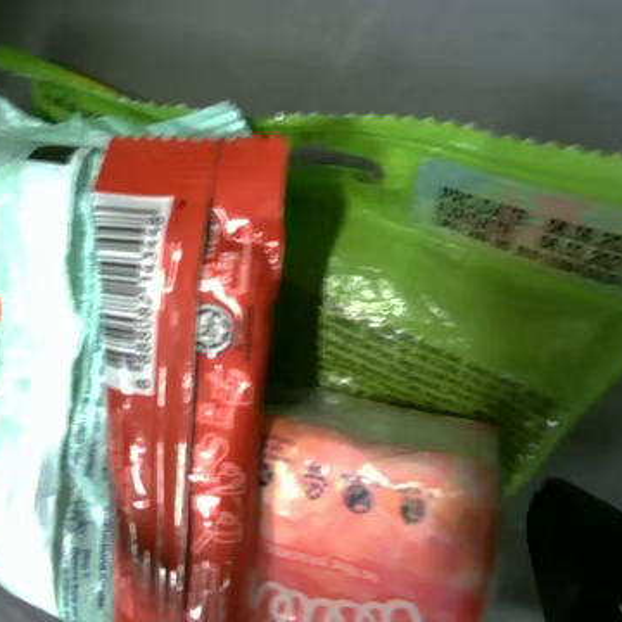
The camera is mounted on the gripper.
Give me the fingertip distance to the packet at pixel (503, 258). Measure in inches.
2.6 in.

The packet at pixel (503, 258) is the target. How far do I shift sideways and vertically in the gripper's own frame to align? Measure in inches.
1.9 in right / 1.4 in up.

